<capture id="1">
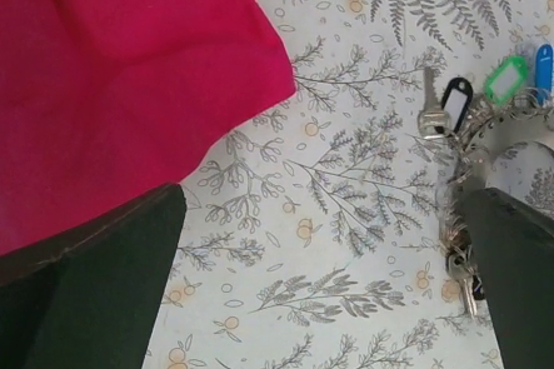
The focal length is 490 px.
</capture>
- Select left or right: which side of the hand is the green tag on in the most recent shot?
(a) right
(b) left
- a
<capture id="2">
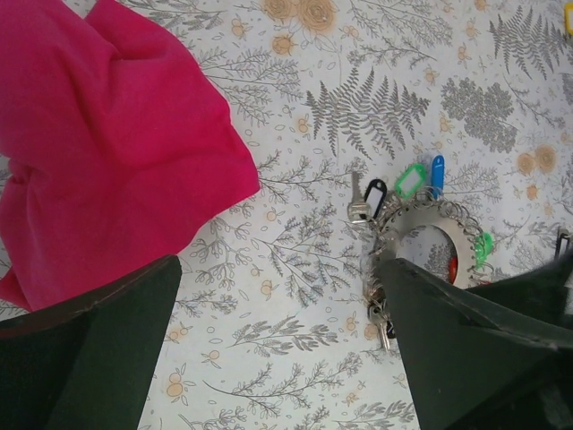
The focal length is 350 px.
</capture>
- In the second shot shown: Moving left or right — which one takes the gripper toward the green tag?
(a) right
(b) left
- a
